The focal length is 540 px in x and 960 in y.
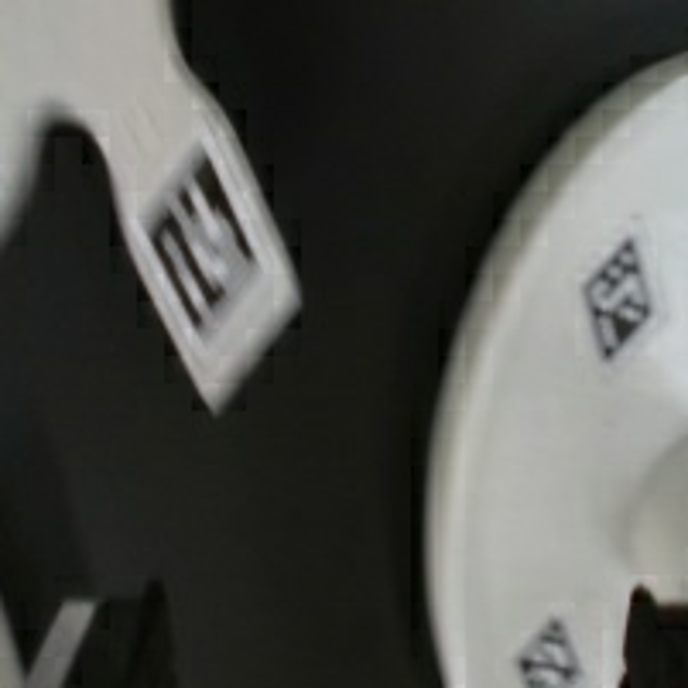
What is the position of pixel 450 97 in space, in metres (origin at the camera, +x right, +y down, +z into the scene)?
(0.035, -0.045, 0.176)

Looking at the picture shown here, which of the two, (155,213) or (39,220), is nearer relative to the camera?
(155,213)

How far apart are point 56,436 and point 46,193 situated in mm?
48

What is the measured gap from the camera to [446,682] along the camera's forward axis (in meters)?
0.22

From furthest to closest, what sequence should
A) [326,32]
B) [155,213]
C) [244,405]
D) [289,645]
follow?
[289,645] → [244,405] → [326,32] → [155,213]

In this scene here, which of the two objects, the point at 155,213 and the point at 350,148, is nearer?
the point at 155,213

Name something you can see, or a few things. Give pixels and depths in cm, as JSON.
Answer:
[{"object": "post", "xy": [686, 515], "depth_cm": 18.7}, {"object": "disc", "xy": [573, 385], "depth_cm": 19.4}]

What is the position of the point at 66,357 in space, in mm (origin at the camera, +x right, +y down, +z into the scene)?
(-92, 3, 184)

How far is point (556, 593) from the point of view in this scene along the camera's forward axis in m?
0.21

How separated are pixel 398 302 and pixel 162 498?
0.09 meters

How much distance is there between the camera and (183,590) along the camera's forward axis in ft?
0.67

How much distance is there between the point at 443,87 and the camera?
0.575 feet

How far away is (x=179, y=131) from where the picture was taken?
135mm

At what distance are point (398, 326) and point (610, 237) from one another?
75 mm

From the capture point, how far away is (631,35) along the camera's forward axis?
0.575 ft

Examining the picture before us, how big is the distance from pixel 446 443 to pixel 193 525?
0.307ft

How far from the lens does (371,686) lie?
0.717ft

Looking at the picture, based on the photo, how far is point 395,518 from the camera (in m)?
0.20
